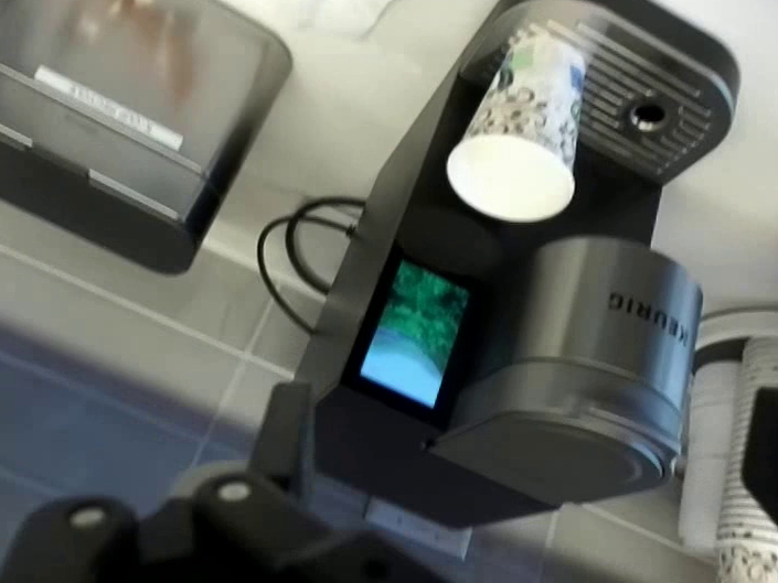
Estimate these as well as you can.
The vertical direction in the picture that takes the coffee maker at (x=498, y=417) to the cup at (x=513, y=154) is up.
To be horizontally centred in the photo, the cup at (x=513, y=154) would need to move left.
